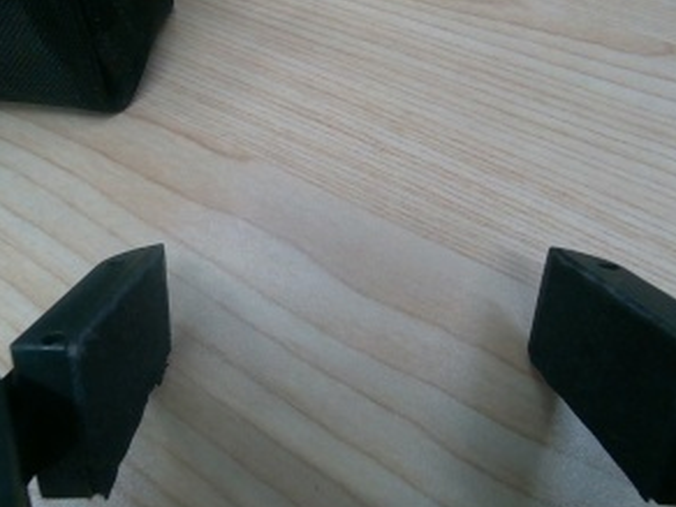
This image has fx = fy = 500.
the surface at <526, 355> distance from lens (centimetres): 10.3
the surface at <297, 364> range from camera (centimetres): 9.9
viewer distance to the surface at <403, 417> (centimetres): 9.6
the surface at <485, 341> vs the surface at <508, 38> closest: surface at <485, 341>
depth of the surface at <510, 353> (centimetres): 10.3
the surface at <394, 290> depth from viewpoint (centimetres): 10.9
